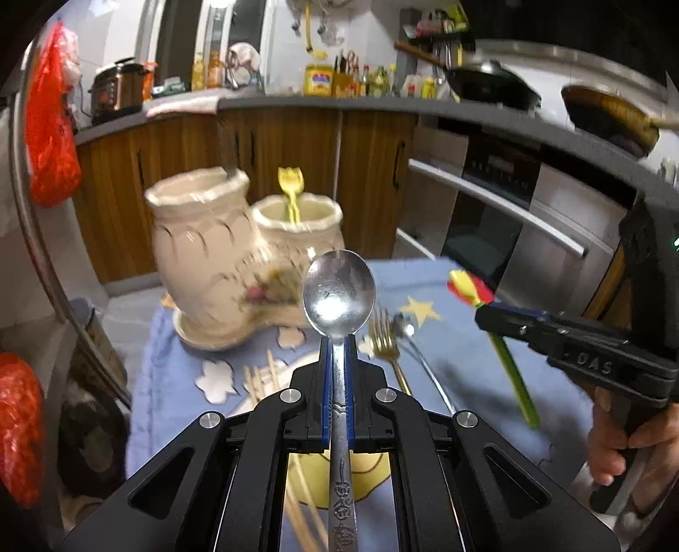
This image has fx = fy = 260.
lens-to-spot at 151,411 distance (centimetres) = 15.8
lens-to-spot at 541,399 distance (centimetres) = 19.6
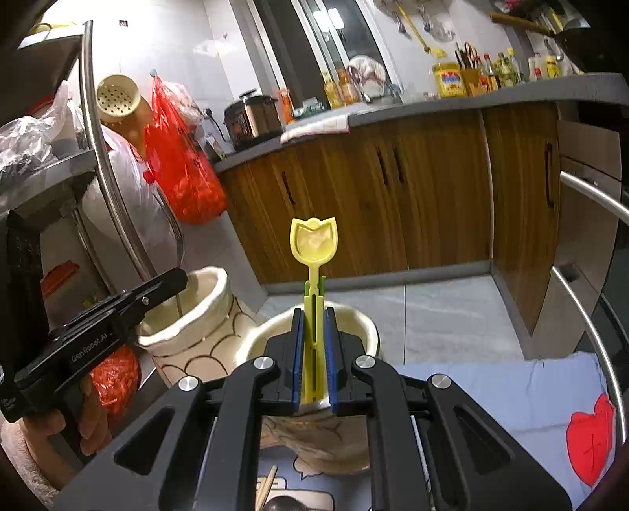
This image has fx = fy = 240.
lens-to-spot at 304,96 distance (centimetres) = 135.5
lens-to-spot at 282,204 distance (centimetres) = 105.1
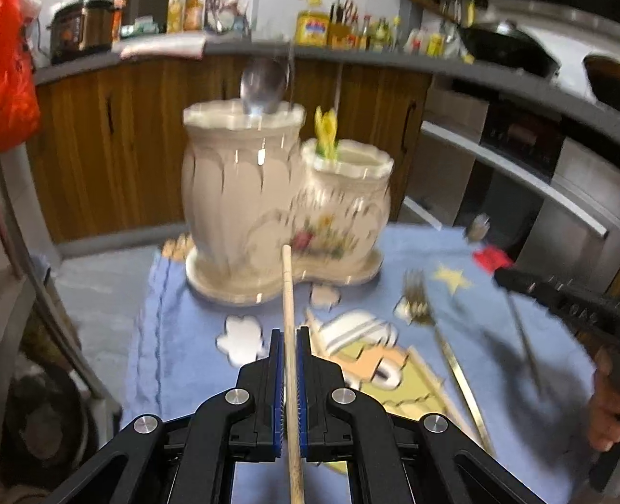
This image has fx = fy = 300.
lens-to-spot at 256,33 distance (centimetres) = 114.4
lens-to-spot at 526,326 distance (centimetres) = 25.6
